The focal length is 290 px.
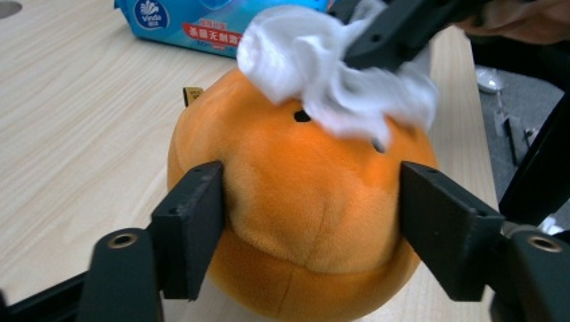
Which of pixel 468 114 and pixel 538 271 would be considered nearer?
pixel 538 271

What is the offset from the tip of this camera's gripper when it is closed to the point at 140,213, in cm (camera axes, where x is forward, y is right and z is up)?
(6.5, -9.8, -2.5)

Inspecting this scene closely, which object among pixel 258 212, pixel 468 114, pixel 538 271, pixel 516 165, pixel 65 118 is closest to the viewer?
pixel 538 271

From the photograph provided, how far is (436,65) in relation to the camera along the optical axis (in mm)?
316

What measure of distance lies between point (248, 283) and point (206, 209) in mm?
27

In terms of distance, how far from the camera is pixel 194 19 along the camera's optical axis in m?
0.265

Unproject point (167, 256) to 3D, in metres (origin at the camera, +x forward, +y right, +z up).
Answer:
(0.064, -0.026, -0.021)

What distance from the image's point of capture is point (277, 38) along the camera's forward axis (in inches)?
3.36

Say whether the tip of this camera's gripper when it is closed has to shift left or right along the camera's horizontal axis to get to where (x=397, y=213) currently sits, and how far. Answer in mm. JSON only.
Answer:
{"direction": "right", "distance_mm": 24}

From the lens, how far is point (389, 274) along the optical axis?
0.087m

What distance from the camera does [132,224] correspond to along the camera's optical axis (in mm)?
173

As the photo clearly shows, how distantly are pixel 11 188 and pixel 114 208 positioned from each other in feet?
0.224

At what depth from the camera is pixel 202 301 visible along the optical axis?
151 mm

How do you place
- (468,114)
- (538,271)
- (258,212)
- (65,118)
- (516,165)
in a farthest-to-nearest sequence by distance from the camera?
1. (516,165)
2. (468,114)
3. (65,118)
4. (258,212)
5. (538,271)

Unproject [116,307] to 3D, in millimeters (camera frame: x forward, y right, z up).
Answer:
(45, -26, -23)

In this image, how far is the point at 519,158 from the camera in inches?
43.86

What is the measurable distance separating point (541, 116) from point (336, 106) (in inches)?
66.30

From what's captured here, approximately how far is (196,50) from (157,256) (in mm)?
272

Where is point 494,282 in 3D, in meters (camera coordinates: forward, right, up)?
(0.065, 0.047, -0.027)

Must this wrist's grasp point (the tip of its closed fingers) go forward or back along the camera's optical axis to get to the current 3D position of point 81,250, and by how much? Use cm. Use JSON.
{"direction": "forward", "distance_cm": 4.8}

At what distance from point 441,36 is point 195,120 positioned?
14.61 inches

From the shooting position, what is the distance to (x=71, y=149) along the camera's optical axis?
0.205m

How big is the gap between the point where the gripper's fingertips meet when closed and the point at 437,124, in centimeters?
19.2

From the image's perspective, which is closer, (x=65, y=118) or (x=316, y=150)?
(x=316, y=150)

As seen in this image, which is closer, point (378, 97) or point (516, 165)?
point (378, 97)

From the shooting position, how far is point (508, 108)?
132.5 centimetres

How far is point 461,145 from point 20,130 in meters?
0.342
